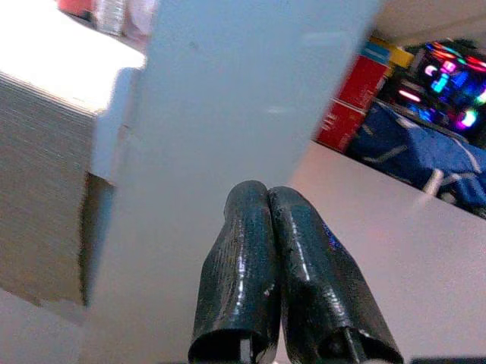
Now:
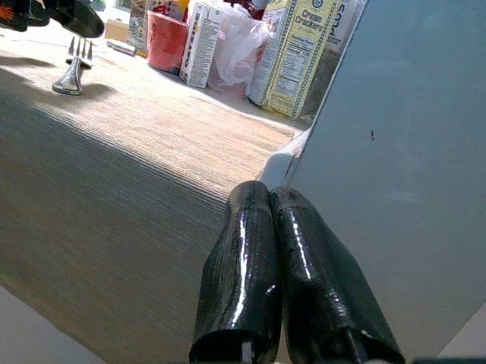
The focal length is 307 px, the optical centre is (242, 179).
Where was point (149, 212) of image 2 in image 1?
[17, 129]
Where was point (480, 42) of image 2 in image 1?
out of view
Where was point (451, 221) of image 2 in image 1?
[259, 119]
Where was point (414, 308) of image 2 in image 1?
hidden
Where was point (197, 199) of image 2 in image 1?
[60, 113]
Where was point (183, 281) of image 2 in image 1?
[58, 195]
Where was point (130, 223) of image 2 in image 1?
[0, 141]
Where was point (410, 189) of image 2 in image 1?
[228, 94]
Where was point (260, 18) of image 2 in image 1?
out of view
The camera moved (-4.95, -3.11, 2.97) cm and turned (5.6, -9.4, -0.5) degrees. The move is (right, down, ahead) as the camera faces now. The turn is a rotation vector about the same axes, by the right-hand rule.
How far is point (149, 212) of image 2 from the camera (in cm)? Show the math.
Same point in image 1: (17, 129)
Lens distortion: small
With the camera's turn undone = (17, 129) rotated by (-5.6, 9.4, 0.5) degrees = (89, 161)
Disparity in x = 89 - 149 = -60 px
Pixels from centre = 89 - 242 = -153 px
Depth = (focal length × move right - pixels from centre × move ahead) / disparity = (307 × (-4.95) - (-153) × 2.97) / (-60) = (-1519.65 - (-454.41)) / (-60) = -1065.24 / (-60) = 17.8 cm
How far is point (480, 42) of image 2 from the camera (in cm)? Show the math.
Same point in image 1: out of view, so can't triangulate
Estimated depth ≈ 10.4 cm
